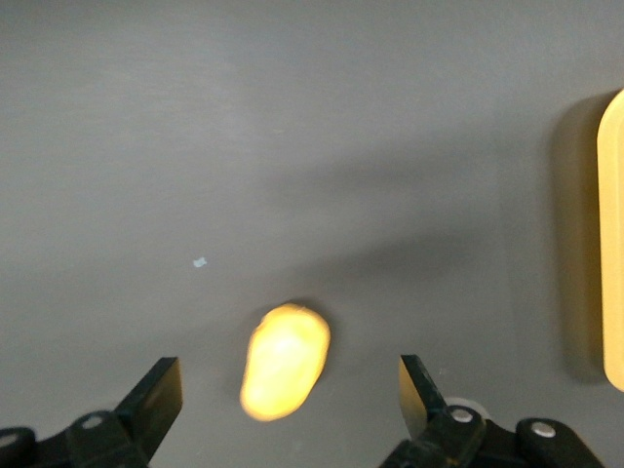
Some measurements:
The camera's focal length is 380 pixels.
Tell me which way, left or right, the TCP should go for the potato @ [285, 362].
Left
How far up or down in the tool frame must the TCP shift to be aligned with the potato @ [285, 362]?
Down: 43 mm
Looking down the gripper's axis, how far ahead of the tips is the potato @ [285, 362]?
119 mm
